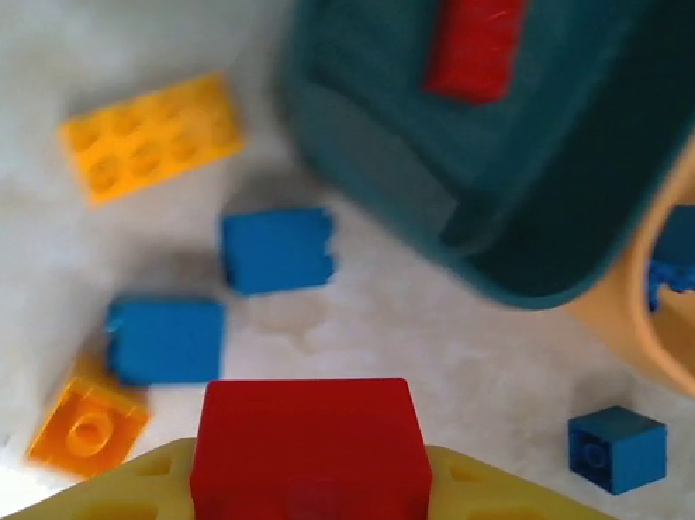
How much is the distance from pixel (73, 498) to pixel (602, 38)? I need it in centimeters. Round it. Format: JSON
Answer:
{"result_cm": 32}
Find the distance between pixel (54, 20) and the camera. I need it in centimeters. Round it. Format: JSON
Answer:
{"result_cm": 20}
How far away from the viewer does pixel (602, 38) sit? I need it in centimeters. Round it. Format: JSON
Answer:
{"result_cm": 30}
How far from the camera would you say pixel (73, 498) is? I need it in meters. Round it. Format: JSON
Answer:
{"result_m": 0.07}
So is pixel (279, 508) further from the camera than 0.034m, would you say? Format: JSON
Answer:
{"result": true}
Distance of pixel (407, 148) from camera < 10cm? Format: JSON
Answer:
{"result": false}
